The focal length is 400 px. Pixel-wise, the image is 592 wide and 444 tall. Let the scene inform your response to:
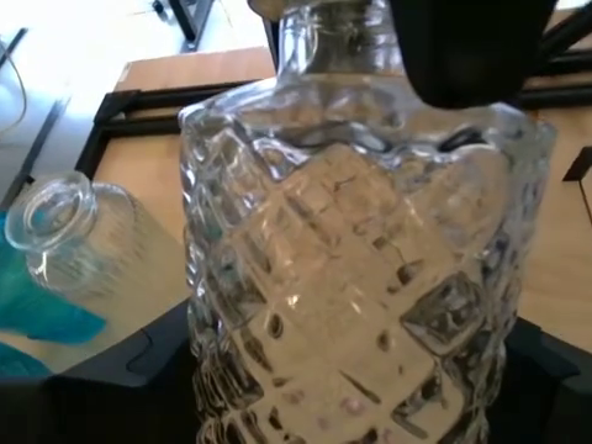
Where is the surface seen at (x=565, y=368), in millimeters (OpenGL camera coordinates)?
(42, -23, -62)

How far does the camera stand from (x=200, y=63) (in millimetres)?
621

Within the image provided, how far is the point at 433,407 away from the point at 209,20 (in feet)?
7.840

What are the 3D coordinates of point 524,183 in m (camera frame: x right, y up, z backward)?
(0.039, 0.007, -0.068)

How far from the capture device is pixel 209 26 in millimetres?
2097

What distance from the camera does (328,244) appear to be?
0.202ft

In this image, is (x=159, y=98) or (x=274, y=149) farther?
(x=159, y=98)

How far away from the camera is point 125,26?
7.407 feet

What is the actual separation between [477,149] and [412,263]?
2.1cm

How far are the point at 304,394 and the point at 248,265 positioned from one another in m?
0.022

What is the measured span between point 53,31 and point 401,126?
2.977m

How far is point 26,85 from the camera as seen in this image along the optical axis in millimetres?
2151

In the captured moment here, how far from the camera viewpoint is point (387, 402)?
6.1cm

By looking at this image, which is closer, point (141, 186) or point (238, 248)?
point (238, 248)

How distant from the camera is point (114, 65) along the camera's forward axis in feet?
6.840

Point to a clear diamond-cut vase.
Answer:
(364,247)

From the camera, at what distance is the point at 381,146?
6.3cm

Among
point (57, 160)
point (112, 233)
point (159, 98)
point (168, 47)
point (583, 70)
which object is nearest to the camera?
point (112, 233)
